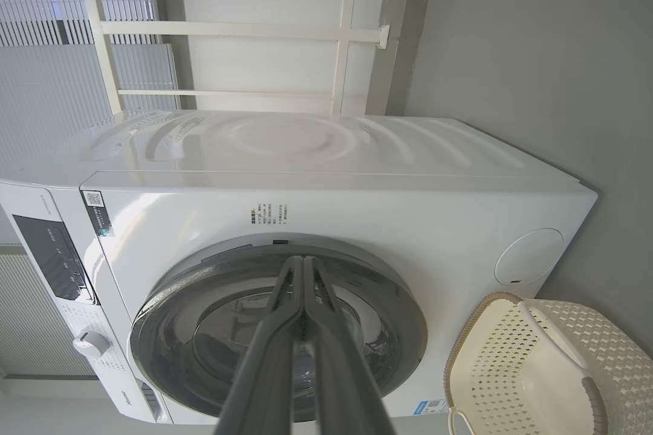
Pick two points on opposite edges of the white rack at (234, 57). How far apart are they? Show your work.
Physical size ~ 80.1 cm
Opposite edges: (98, 57), (347, 57)
Size in pixels = 347 - 98 = 249 px
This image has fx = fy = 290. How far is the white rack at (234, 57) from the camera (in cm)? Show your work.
Distance from the camera = focal length * physical size / size in pixels = 290 * 80.1 / 249 = 93.3 cm
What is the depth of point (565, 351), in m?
0.309
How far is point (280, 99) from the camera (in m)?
1.064
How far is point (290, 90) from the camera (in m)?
1.055
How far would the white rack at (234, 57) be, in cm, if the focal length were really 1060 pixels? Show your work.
Distance from the camera = focal length * physical size / size in pixels = 1060 * 80.1 / 249 = 341.0 cm
